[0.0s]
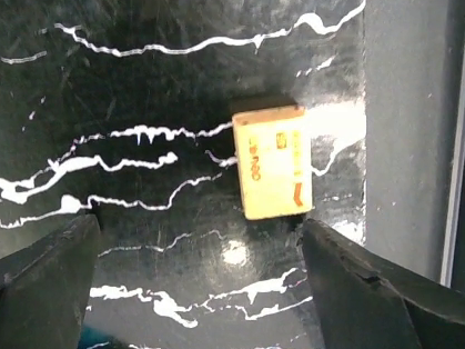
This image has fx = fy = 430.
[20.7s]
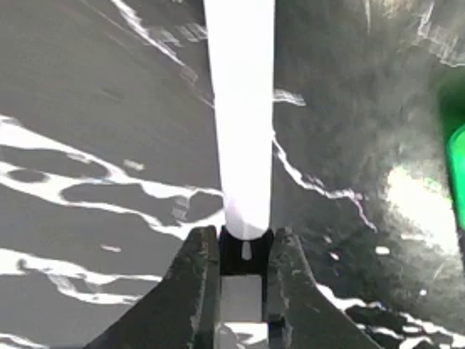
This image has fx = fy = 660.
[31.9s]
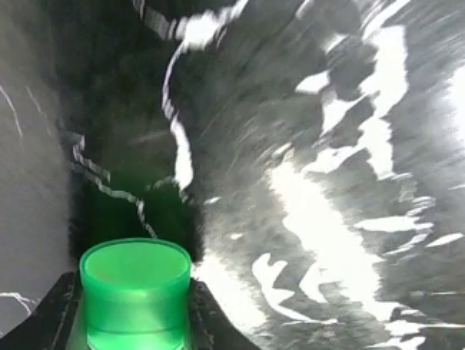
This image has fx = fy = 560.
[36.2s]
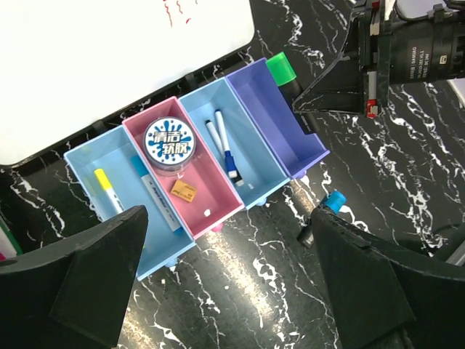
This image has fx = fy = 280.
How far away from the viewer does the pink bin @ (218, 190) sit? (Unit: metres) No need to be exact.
around 0.40 m
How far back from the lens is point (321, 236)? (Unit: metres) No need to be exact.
around 0.14 m
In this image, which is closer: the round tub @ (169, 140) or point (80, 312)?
point (80, 312)
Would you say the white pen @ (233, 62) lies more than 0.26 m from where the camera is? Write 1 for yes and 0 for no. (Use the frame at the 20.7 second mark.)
0
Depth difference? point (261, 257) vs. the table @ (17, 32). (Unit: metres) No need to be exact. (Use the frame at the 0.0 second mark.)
around 0.04 m
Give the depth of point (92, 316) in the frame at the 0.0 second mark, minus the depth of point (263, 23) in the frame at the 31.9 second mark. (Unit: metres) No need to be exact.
0.06 m
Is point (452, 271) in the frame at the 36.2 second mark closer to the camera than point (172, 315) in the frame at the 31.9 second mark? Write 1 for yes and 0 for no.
1
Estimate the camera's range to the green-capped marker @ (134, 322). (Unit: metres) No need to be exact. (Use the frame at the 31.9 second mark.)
around 0.12 m
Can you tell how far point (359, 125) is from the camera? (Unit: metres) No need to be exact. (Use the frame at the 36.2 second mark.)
around 0.52 m
